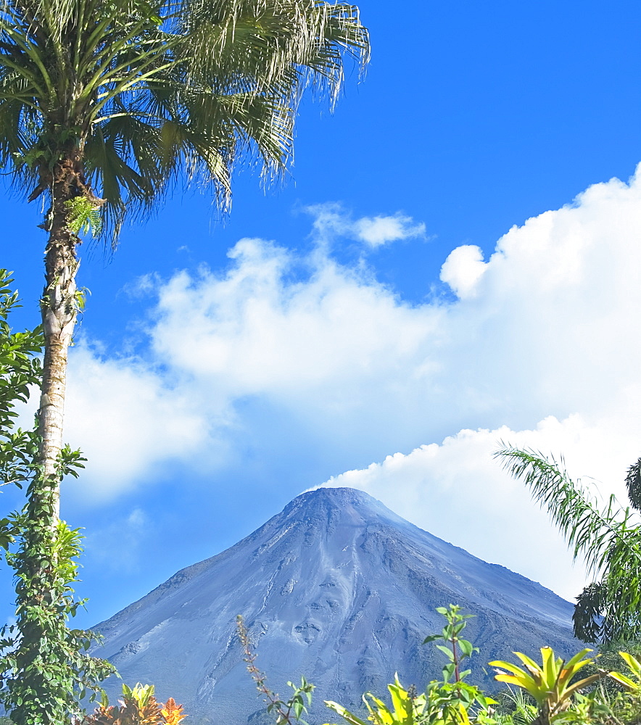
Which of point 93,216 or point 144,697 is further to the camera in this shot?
point 93,216

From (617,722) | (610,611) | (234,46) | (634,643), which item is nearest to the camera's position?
(617,722)

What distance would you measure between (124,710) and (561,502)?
351 centimetres

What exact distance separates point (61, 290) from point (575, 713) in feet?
16.1

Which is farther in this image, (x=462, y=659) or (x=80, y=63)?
(x=80, y=63)

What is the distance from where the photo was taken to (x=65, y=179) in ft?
19.0

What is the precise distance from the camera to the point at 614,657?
17.0m

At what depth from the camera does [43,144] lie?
593cm

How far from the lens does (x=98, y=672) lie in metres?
4.68

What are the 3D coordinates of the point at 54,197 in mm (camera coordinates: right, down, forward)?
(-2234, -1387, 5781)

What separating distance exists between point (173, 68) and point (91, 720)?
5.50 metres

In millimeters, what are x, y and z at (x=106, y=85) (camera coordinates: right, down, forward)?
(-2028, -2618, 6508)

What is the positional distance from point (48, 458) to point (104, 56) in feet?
11.5

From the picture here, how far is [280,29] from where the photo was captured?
558cm

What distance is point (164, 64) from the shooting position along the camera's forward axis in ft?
21.1

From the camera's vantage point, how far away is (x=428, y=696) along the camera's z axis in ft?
6.70

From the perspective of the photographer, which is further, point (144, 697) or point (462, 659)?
point (144, 697)

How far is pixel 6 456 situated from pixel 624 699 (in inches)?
190

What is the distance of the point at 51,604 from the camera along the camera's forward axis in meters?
4.65

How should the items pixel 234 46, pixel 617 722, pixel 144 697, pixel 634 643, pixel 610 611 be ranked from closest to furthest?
pixel 617 722, pixel 144 697, pixel 234 46, pixel 610 611, pixel 634 643

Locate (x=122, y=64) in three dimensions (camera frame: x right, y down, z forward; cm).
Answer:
(-172, -259, 598)

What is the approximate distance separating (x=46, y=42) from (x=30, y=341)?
2521 mm

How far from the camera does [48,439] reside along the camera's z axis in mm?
5180
